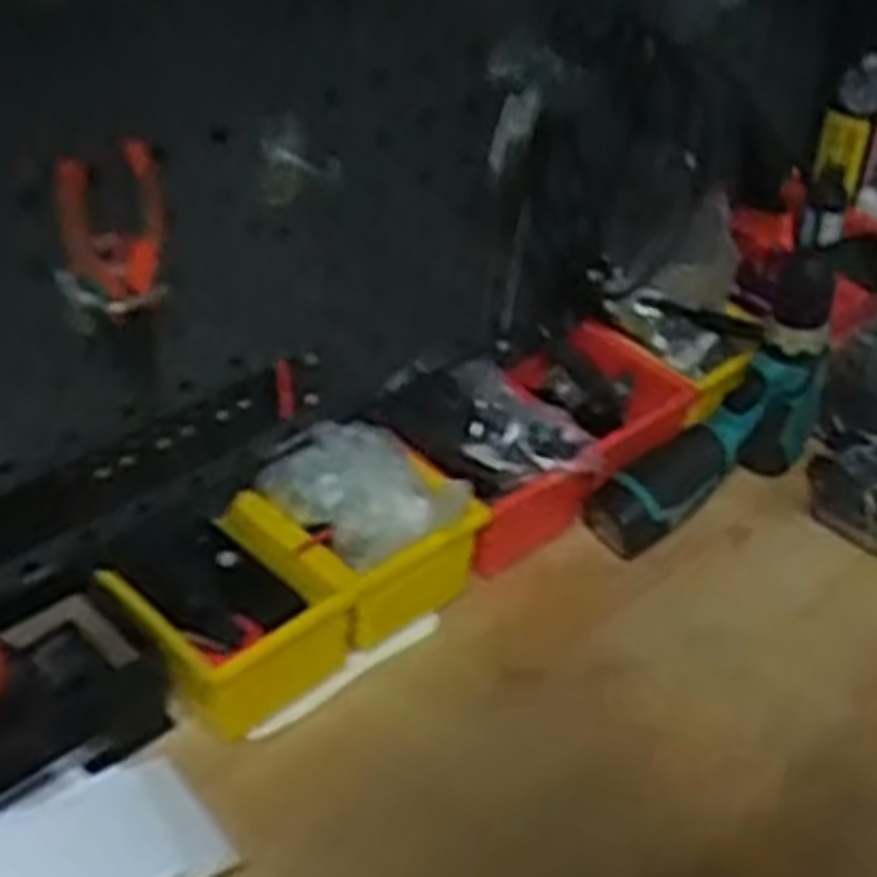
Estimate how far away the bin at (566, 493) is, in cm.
94.6
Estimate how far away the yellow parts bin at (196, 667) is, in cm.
81.1
